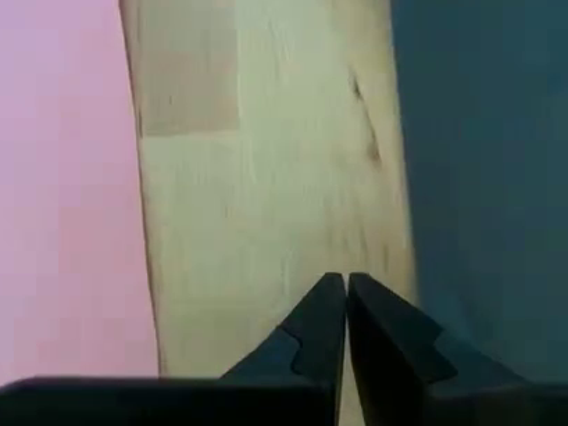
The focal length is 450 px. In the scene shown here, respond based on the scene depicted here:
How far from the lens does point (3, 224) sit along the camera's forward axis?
5.14 inches

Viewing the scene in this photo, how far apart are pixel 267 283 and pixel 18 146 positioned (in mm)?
83

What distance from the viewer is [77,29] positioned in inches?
5.35

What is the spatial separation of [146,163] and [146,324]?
0.044m

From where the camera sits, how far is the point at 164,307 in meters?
0.121

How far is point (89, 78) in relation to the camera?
0.133 metres

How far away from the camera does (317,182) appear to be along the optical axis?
121 millimetres

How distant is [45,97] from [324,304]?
105 millimetres

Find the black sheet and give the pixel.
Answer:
(567, 171)

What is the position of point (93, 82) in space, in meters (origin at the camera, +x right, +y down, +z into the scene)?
(-0.055, -0.038, 0.133)

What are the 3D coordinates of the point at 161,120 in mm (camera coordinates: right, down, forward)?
(-34, -26, 128)

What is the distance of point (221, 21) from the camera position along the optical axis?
5.11 inches

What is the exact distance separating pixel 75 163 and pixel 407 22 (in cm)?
10.1

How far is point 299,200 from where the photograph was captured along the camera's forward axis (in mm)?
121

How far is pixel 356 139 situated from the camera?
121mm
